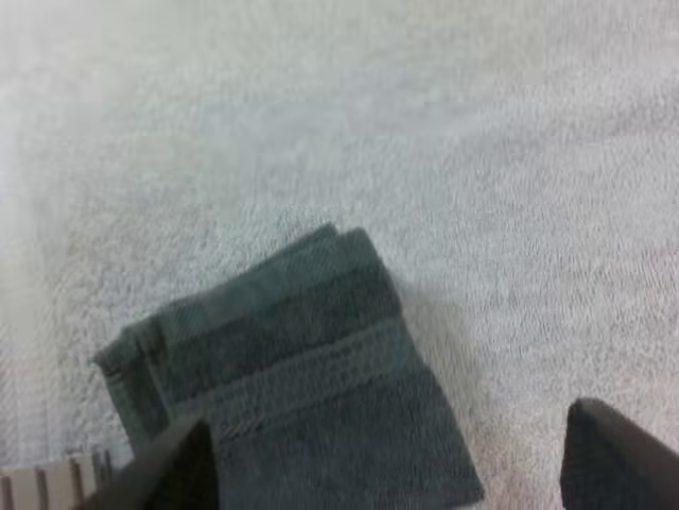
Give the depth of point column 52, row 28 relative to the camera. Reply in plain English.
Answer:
Estimated at 377 millimetres.
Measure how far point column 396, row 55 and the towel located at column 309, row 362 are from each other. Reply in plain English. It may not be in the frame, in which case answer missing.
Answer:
Around 180 millimetres.
